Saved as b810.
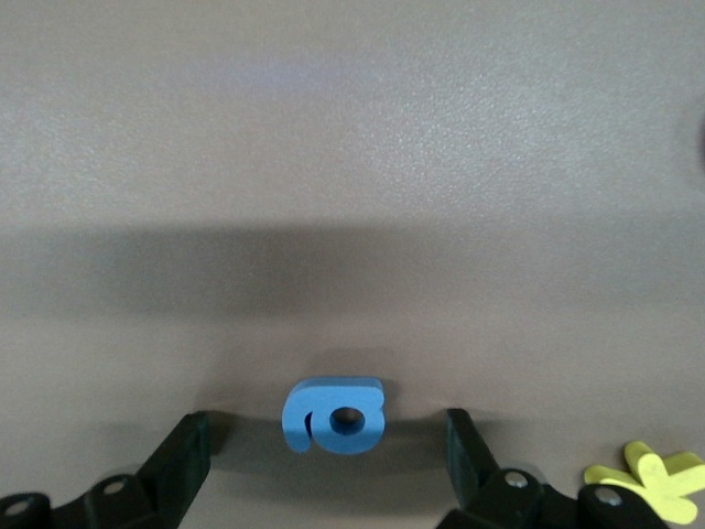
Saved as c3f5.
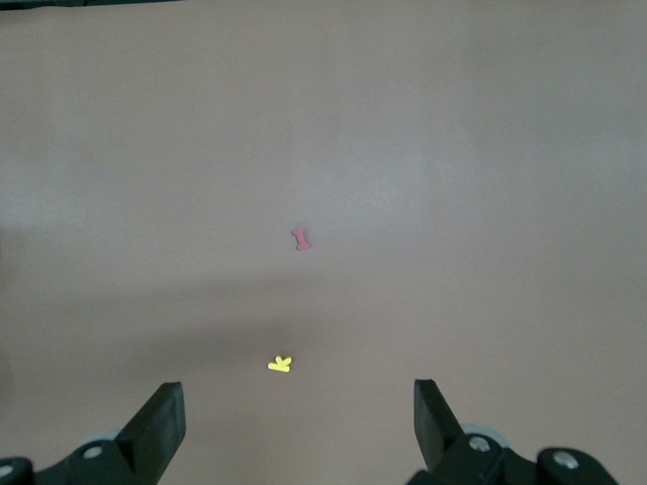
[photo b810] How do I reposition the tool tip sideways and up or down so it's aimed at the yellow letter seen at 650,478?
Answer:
Right by 10.1 cm and down by 0.1 cm.
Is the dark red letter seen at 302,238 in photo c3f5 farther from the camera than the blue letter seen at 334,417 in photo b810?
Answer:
Yes.
